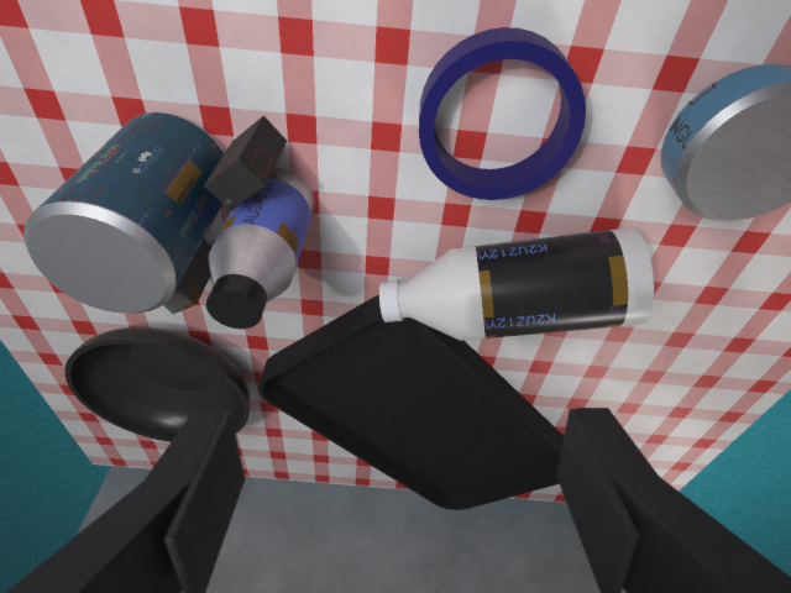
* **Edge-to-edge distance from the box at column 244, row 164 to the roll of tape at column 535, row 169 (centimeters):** 8.6
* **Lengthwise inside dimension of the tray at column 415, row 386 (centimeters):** 33.3
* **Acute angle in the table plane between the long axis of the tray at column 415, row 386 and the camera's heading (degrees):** 42
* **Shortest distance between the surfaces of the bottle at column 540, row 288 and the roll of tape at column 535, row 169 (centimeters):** 3.7
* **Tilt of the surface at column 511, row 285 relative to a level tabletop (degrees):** 47
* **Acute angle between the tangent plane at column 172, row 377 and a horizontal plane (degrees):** 0
